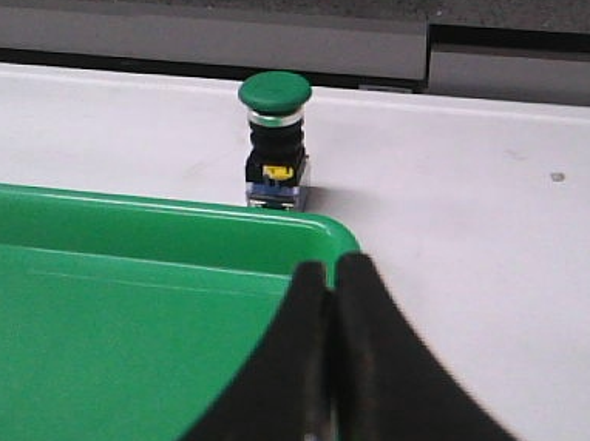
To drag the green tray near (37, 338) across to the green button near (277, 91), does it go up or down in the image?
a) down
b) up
b) up
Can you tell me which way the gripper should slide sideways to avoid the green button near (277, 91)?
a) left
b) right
b) right
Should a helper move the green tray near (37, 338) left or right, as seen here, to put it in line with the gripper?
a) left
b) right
b) right
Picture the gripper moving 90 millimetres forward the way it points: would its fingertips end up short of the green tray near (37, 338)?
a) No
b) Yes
b) Yes
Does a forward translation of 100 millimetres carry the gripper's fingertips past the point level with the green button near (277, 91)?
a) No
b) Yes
a) No
